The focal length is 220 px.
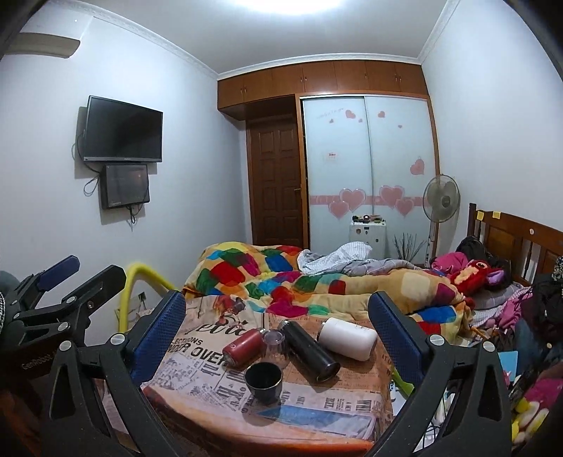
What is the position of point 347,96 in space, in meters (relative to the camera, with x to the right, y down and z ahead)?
(0.795, -1.500, 1.953)

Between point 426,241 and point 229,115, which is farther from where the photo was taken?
point 229,115

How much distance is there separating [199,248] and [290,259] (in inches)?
48.98

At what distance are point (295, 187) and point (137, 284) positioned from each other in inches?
91.07

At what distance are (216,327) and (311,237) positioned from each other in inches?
74.82

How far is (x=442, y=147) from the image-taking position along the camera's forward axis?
5.320 ft

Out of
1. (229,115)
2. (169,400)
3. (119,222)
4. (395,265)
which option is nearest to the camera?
(169,400)

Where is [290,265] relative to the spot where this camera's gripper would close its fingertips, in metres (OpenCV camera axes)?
(0.096, 0.162, 1.165)

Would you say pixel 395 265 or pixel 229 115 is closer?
pixel 395 265

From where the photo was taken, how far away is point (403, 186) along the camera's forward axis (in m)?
1.979

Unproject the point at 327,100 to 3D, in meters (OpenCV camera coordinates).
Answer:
(0.584, -1.470, 2.038)

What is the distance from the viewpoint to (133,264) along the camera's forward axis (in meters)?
1.350

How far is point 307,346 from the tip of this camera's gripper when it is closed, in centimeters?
39.7

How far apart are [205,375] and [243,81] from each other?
9.377 ft

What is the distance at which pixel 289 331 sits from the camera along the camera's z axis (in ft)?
1.686

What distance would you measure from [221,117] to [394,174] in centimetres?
221.1

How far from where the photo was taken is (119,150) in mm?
1104

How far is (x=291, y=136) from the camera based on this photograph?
2.838 metres

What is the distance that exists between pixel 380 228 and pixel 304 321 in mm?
1442

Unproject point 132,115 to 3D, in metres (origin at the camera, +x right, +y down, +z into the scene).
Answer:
(-1.025, -0.845, 1.148)

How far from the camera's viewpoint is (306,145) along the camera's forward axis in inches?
87.85

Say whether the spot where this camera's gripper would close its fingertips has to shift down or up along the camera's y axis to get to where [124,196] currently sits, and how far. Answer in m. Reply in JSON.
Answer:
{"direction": "up", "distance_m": 0.279}

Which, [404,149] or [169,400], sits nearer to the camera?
[169,400]

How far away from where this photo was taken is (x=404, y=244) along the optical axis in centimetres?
206.9

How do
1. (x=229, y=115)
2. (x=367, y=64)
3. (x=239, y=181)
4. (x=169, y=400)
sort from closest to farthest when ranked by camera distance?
(x=169, y=400) → (x=367, y=64) → (x=229, y=115) → (x=239, y=181)

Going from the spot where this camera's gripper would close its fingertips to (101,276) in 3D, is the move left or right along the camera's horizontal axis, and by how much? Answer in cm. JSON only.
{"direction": "left", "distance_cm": 10.9}

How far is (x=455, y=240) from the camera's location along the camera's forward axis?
1512 mm
